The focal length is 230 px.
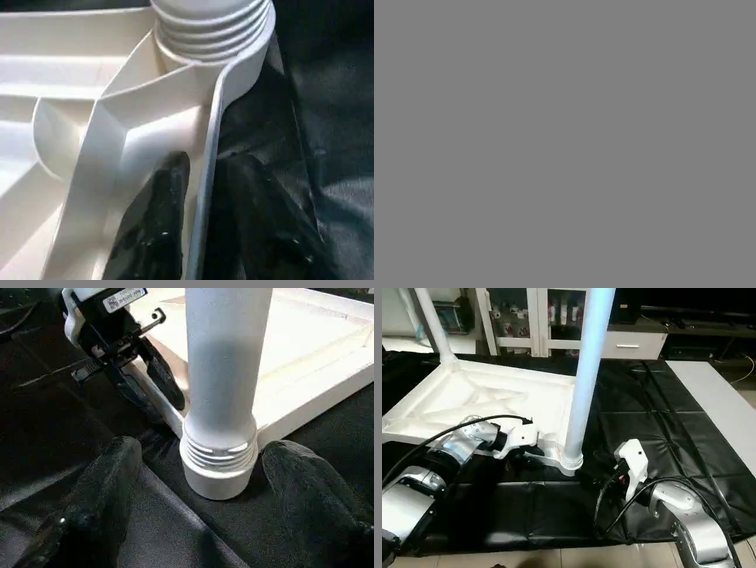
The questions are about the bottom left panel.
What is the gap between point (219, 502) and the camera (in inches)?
7.42
